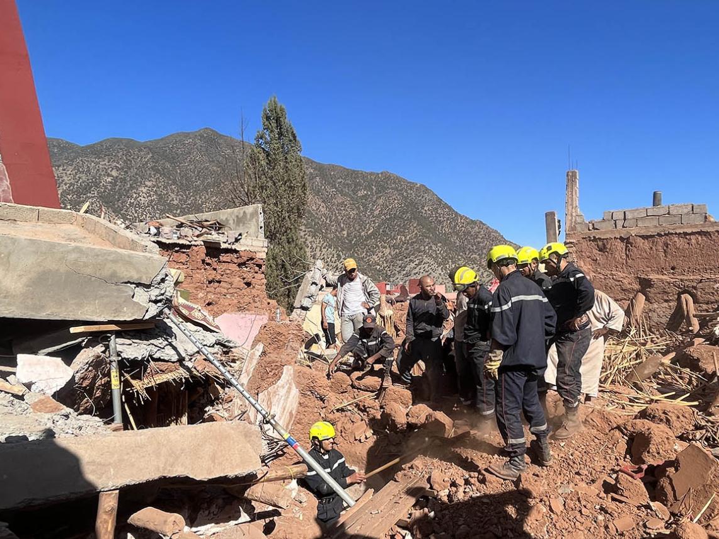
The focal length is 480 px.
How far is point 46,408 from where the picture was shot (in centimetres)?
402

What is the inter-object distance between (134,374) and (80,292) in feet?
3.15

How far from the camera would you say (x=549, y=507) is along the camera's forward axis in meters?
3.41

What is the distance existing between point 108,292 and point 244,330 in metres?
4.52

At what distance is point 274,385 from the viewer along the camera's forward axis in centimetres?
585

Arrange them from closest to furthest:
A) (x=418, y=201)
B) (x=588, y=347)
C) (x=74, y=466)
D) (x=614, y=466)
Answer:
(x=74, y=466), (x=614, y=466), (x=588, y=347), (x=418, y=201)

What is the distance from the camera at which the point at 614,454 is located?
161 inches

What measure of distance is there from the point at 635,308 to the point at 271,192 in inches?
728

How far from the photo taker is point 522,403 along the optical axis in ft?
13.3

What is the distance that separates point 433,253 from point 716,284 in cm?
3079

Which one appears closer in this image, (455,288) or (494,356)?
(494,356)

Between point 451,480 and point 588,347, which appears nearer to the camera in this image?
point 451,480

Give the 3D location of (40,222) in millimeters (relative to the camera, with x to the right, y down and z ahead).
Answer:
(-3409, -505, 5353)

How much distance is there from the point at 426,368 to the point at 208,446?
9.19 ft

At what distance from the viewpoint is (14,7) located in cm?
805

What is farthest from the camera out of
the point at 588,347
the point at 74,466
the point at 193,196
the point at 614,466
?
the point at 193,196

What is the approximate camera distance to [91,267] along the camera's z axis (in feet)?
13.5

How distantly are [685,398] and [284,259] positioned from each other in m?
18.7

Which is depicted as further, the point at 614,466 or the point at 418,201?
the point at 418,201

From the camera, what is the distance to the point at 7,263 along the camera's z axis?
3.90 metres

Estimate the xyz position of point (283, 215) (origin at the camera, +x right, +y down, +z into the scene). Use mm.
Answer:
(-3665, -2692, 23864)

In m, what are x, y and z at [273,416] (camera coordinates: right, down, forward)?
(-0.91, 1.58, 5.20)

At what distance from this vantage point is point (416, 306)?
231 inches
